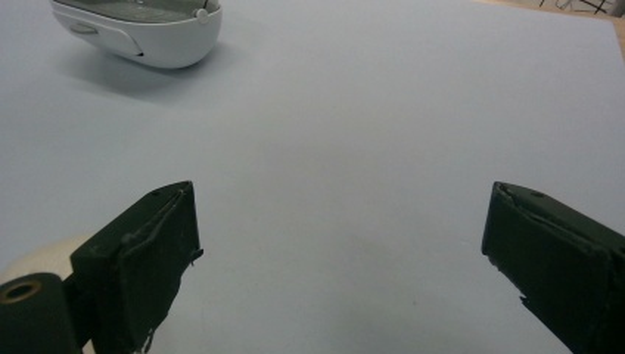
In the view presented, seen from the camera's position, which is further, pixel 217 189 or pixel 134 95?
pixel 134 95

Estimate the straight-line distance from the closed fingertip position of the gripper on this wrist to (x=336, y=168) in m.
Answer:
0.089

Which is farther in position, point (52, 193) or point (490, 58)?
point (490, 58)

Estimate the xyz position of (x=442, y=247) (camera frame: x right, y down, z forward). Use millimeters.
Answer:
(70, 36, 168)

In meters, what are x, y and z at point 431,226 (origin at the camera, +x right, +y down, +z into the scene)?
(0.066, 0.027, 0.175)

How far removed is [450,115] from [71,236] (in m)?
0.250

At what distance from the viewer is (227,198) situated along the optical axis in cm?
18.8

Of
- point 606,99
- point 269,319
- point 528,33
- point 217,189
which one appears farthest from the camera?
point 528,33

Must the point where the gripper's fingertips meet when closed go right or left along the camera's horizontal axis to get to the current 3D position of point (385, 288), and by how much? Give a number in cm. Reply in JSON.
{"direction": "right", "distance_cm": 2.7}

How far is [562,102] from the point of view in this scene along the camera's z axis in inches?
9.35

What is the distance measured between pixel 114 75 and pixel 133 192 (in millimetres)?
131

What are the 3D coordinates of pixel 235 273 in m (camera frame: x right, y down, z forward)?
(-0.038, 0.048, 0.160)

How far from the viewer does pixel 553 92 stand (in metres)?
0.245

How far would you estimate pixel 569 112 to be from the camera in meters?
0.231

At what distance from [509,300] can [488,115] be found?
133 millimetres

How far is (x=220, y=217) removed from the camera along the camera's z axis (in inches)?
7.09

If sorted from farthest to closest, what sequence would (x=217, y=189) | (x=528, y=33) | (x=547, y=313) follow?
(x=528, y=33) → (x=217, y=189) → (x=547, y=313)

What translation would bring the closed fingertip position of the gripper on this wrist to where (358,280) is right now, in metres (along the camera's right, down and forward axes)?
(0.015, 0.043, 0.045)

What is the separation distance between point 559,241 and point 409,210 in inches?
4.53

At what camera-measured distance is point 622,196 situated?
18.7cm

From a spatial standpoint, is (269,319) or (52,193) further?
(52,193)

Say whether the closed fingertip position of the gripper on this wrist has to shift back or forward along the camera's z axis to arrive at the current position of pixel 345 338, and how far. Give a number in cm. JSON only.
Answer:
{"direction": "forward", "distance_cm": 3.0}

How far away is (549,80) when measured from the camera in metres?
0.254

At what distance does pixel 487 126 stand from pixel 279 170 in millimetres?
148

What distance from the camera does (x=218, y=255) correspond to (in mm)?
166

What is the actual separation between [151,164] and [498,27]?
13.01 inches

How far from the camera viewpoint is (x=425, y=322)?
0.146 m
